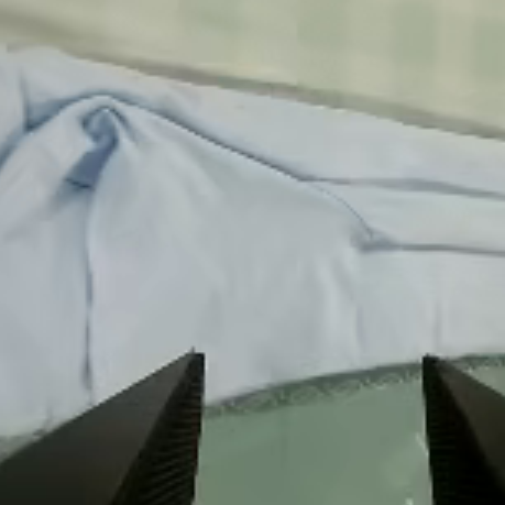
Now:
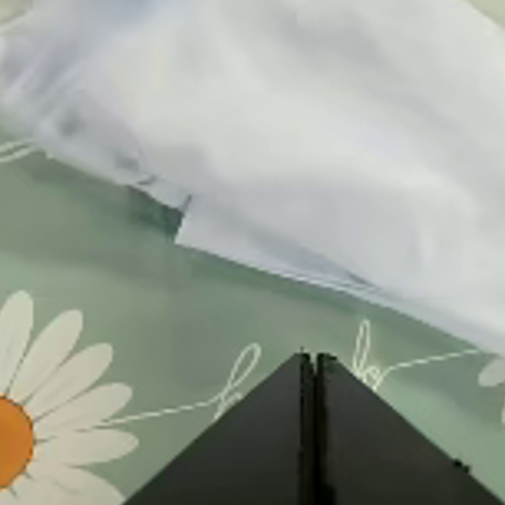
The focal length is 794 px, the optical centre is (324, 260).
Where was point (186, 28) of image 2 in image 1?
[323, 305]
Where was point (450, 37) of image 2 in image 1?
[494, 283]
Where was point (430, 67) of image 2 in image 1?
[479, 308]
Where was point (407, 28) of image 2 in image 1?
[467, 281]
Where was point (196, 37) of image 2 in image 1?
[329, 311]
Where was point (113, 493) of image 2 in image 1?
out of view
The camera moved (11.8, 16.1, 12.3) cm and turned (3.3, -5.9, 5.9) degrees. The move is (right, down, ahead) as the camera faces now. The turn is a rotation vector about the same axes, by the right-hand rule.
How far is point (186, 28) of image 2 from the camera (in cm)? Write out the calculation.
In image 1: (323, 305)
Lens distortion: small
Corrected for the turn = (323, 305) rotated by (-3.3, 5.9, -5.9) degrees = (412, 347)
Disparity in y = 347 - 28 = 319 px
Pixels from centre = 347 - 260 = 87 px
Depth = (focal length * move down - pixels from centre * move ahead) / disparity = (794 * 16.1 - 87 * 12.3) / 319 = (12783.4 - 1070.1) / 319 = 11713.3 / 319 = 36.7 cm
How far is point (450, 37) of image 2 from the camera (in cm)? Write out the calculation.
In image 1: (494, 283)
Lens distortion: small
Corrected for the turn = (494, 283) rotated by (-3.3, 5.9, -5.9) degrees = (586, 308)
Disparity in y = 308 - 37 = 271 px
Pixels from centre = 308 - 260 = 48 px
Depth = (focal length * move down - pixels from centre * move ahead) / disparity = (794 * 16.1 - 48 * 12.3) / 271 = (12783.4 - 590.4) / 271 = 12193 / 271 = 45.0 cm
